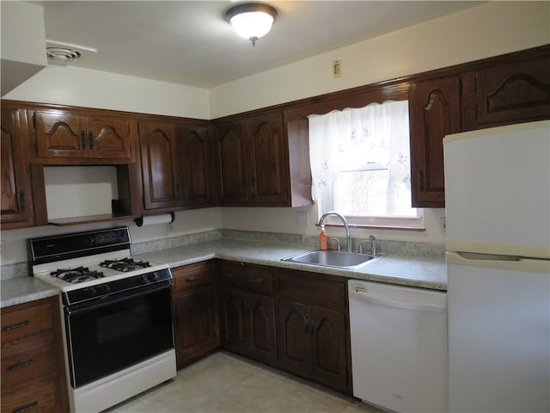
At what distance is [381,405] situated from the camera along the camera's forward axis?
2.30m

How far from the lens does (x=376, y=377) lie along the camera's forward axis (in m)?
2.30

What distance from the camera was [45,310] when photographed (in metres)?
2.32

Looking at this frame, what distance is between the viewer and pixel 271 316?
285 cm

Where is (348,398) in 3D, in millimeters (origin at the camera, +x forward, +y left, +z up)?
(2502, -487, -1272)

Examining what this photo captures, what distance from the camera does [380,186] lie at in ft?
9.46

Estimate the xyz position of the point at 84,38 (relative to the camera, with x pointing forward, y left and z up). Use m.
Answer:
(2.29, 1.15, 1.02)

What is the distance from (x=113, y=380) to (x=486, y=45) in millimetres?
3096

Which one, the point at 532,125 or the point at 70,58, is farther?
the point at 70,58

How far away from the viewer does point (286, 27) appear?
230 centimetres

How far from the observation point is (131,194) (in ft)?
9.89

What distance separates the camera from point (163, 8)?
1.95m

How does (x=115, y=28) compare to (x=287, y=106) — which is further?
(x=287, y=106)

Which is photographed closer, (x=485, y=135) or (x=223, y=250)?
(x=485, y=135)

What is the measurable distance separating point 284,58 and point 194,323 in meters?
2.22

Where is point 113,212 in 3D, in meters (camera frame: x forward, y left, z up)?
(3.19, 1.37, -0.05)

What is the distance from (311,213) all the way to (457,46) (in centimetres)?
163

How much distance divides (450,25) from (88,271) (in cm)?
289

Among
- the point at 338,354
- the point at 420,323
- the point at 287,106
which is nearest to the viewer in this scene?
the point at 420,323

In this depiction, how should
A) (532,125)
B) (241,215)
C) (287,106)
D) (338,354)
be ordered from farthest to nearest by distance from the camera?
(241,215) → (287,106) → (338,354) → (532,125)

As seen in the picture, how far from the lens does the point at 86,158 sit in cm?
277

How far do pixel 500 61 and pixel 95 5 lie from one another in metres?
2.14

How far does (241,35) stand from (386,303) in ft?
5.70
